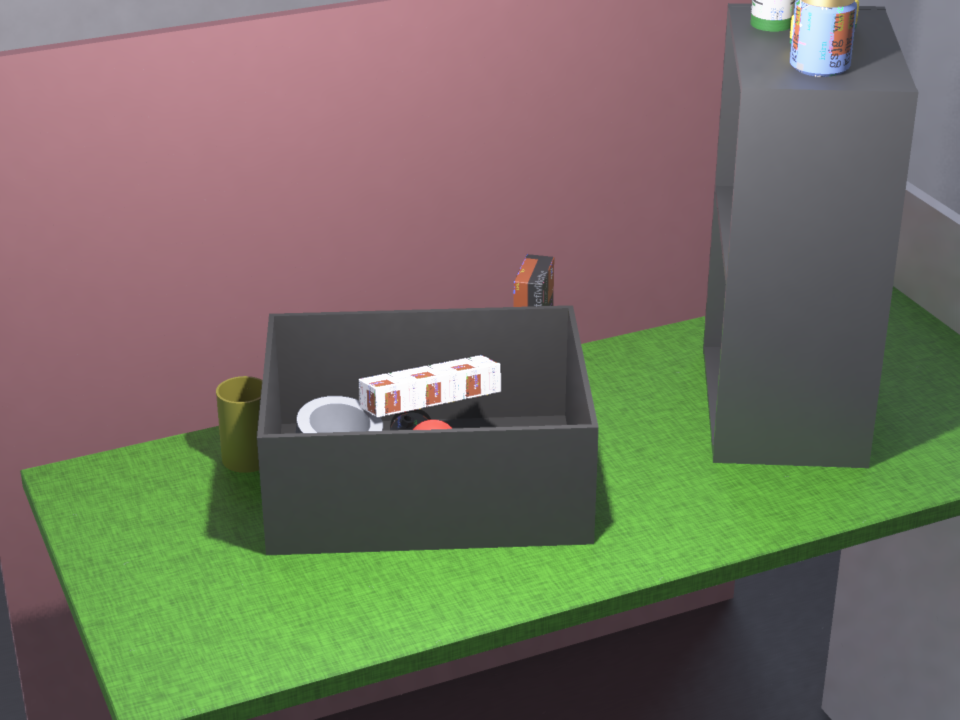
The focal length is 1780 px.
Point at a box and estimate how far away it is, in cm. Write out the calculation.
Position in the image: (429, 385)
Opposite edges: (360, 399), (499, 372)
Apparent size = √((499 − 360)² + (399 − 372)²) = 142 px
Real size ≈ 18.5 cm
Distance = focal length × real size ÷ apparent size = 1780 × 18.5 ÷ 142 = 231.9 cm
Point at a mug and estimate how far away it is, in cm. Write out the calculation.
Position in the image: (239, 422)
Opposite edges: (235, 471), (239, 377)
Apparent size = √((239 − 235)² + (471 − 377)²) = 94 px
Real size ≈ 12.2 cm
Distance = focal length × real size ÷ apparent size = 1780 × 12.2 ÷ 94 = 231.0 cm
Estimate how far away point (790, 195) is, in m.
2.13
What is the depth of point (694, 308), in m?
3.13
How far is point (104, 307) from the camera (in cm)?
266.2
